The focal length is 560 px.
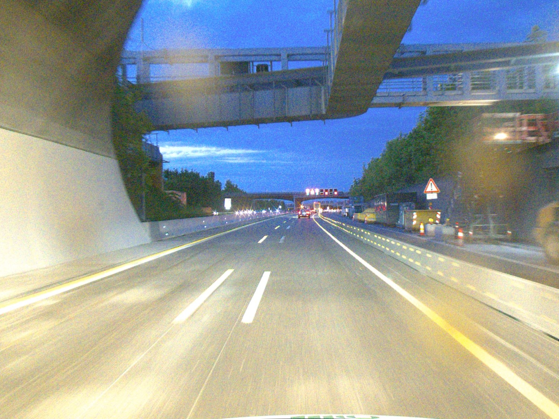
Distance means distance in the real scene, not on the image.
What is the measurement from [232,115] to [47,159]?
10.7 meters

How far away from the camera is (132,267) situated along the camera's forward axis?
14.6 metres

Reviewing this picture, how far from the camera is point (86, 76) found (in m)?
14.1

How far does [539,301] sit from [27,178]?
37.3 feet

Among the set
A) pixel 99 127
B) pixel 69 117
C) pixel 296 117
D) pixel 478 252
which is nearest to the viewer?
pixel 69 117

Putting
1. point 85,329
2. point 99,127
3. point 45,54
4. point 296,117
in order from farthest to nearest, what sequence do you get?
point 296,117 → point 99,127 → point 45,54 → point 85,329

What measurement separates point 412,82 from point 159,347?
25.1m

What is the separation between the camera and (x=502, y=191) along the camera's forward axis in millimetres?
28370

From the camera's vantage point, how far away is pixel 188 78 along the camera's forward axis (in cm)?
2833

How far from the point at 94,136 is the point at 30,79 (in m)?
4.76

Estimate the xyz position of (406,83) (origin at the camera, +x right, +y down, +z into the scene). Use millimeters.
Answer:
(6318, -5969, 27865)

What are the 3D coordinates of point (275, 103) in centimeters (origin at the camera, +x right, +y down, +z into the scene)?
(-17, -417, 2327)

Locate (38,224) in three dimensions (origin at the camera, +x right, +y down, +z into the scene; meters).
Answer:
(-5.87, 0.35, 14.08)

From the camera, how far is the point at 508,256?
17598mm

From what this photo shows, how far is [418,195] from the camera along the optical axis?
159 feet

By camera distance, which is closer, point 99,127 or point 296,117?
point 99,127

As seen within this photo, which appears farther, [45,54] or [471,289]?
[45,54]

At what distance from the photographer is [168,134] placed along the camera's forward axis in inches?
1065

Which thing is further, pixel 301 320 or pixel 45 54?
pixel 45 54

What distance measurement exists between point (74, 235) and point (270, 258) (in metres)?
5.64

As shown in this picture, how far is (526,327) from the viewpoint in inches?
282

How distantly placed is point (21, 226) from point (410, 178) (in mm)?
50734

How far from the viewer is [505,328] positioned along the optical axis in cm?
708
